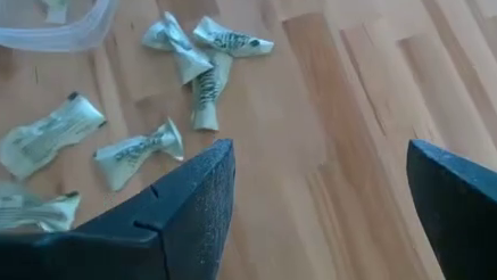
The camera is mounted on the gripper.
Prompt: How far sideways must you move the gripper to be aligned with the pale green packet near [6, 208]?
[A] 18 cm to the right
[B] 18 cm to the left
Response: [B]

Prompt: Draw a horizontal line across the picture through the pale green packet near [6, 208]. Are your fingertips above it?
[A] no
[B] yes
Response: [B]

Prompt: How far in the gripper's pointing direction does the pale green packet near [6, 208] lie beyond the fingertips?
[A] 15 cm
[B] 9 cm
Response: [B]

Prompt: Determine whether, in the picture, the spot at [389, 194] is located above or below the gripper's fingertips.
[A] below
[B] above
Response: [A]

